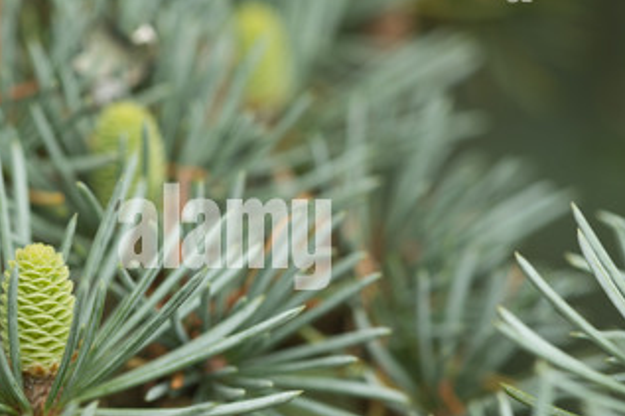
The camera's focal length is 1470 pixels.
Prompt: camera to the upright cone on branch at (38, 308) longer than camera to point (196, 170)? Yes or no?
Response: no

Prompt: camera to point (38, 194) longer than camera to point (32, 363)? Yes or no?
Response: yes

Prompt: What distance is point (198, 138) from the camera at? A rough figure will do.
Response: That's 22 centimetres.

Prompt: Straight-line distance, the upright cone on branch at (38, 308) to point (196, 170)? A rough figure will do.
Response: That's roughly 6 centimetres.

